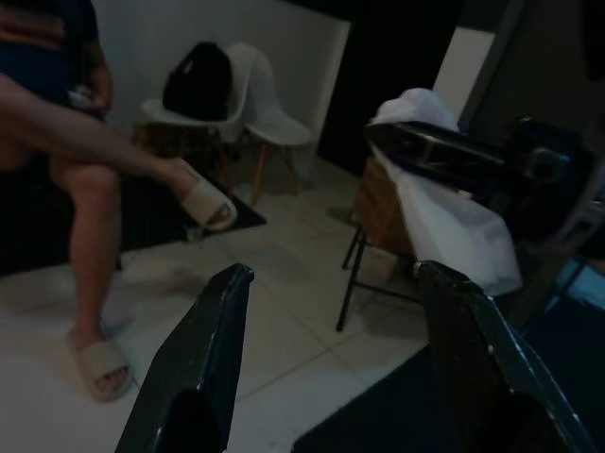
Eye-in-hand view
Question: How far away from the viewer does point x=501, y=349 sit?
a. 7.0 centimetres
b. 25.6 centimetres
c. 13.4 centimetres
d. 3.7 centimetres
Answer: a. 7.0 centimetres

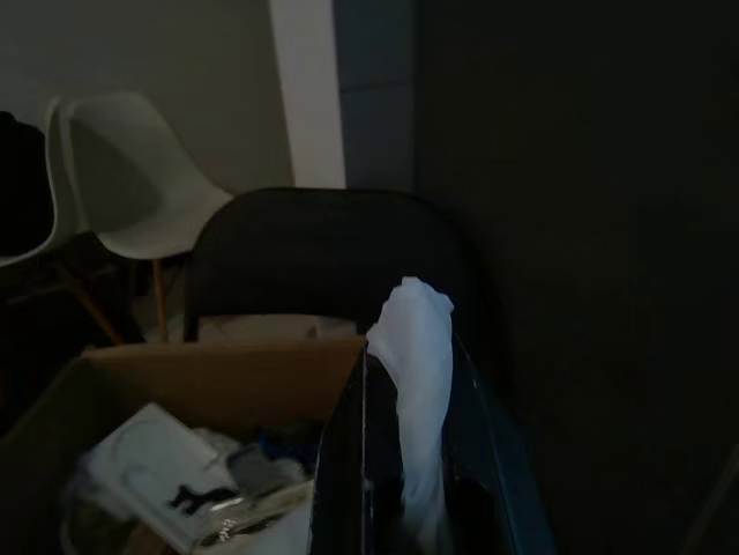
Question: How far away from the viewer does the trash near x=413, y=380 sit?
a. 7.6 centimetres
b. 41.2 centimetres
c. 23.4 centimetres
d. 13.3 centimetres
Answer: a. 7.6 centimetres

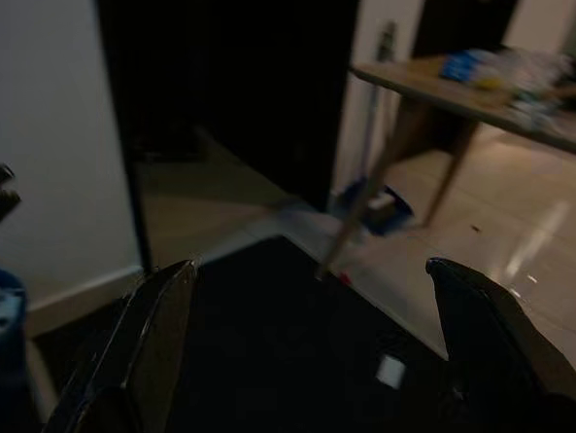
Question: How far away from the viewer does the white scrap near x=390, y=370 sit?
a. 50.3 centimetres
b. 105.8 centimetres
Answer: b. 105.8 centimetres

